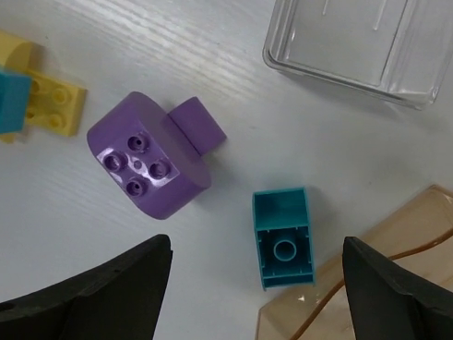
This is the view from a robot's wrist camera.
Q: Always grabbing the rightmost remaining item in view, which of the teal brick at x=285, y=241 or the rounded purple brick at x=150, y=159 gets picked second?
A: The rounded purple brick
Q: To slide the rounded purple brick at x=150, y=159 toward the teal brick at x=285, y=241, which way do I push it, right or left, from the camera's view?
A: Right
